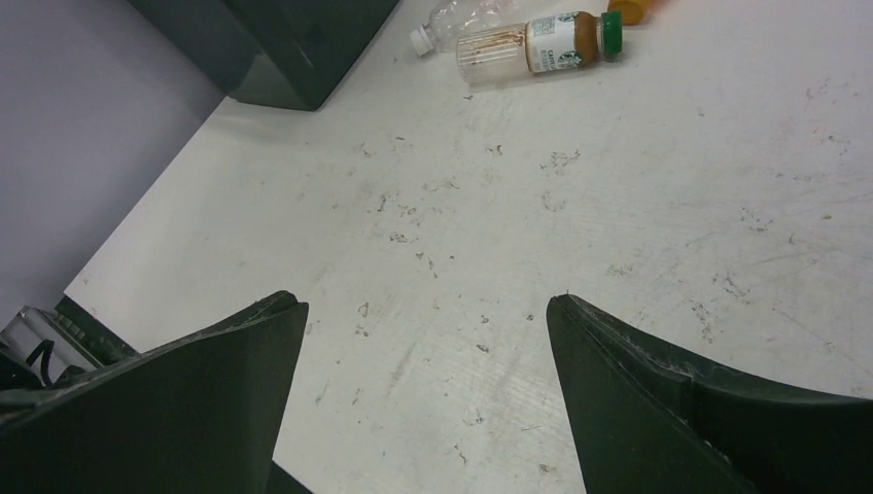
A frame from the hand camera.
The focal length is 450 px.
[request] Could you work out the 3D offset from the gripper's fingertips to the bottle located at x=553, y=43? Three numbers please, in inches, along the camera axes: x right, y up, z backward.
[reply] 4.9, 8.7, -11.7
